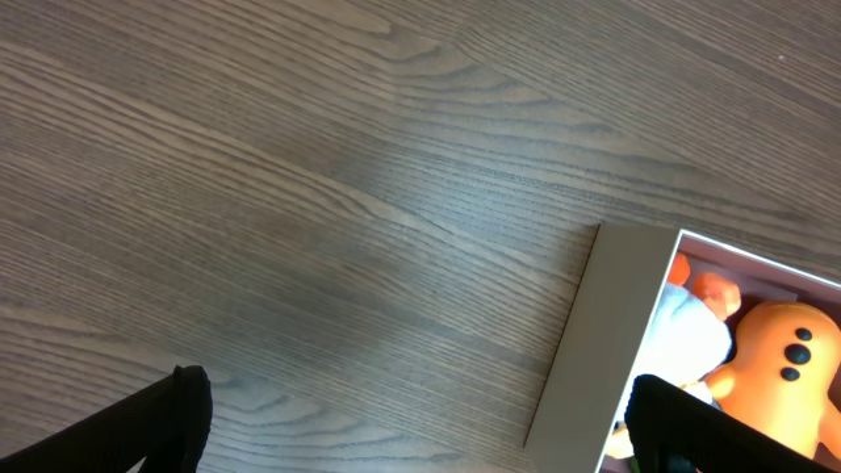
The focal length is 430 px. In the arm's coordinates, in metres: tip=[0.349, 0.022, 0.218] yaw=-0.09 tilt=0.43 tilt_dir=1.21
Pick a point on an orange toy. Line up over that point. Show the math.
Orange toy: pixel (769, 386)
Spot straight below the gripper: (384, 270)
Offset right in the picture ≈ 0.271 m
Offset up in the picture ≈ -0.078 m
Picture right, in the arm's axes = (cos(yaw), sin(yaw)) = (cos(-0.09), sin(-0.09)) = (0.996, -0.090)
Picture up, in the arm's axes = (-sin(yaw), cos(yaw)) = (0.090, 0.996)
Move = offset right * picture right + offset up * picture up = 0.271 * (0.996, -0.090) + (-0.078) * (0.090, 0.996) = (0.263, -0.102) m
New position = tip + move = (0.349, 0.022) + (0.263, -0.102) = (0.612, -0.080) m
Length of the move = sqrt(0.263^2 + (-0.102)^2) = 0.282 m
Lined up before moving (within 0.02 m)? 0.282 >= 0.02, so no
